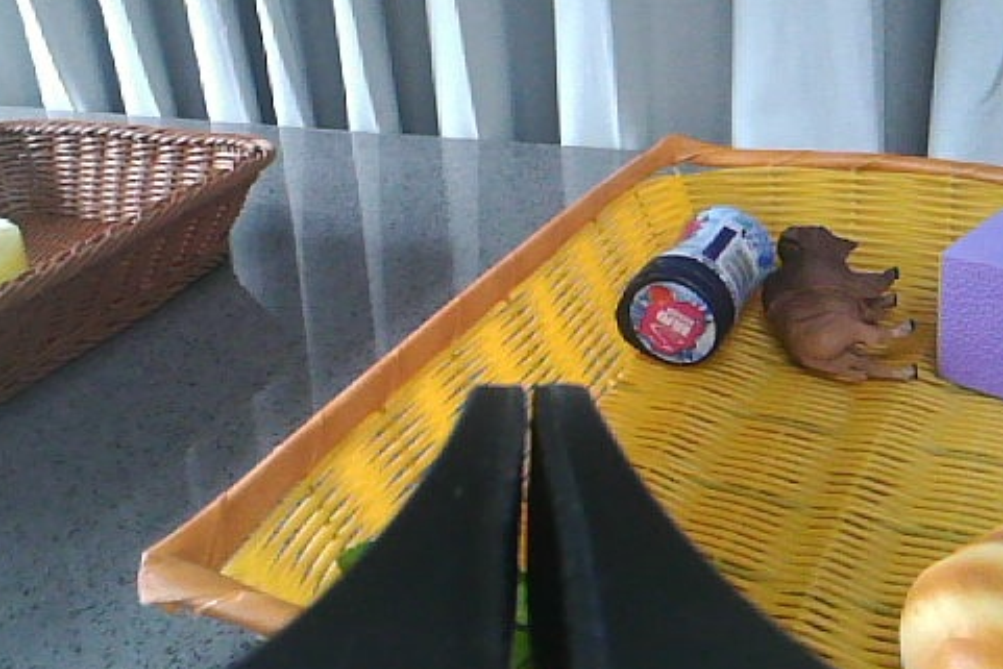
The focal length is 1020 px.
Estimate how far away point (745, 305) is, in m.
0.470
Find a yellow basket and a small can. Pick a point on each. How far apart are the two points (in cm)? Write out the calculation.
Yellow basket: pixel (818, 488), depth ≈ 38.5 cm
Small can: pixel (680, 307), depth ≈ 44.6 cm
Offset across the image ≈ 7.5 cm
Depth offset = 44.6 - 38.5 = 6.1 cm
Straight-line distance = sqrt(offset across the image^2 + depth offset^2) = sqrt(7.5^2 + 6.1^2) = 9.7 cm
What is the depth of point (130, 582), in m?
0.374
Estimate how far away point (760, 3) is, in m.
0.713
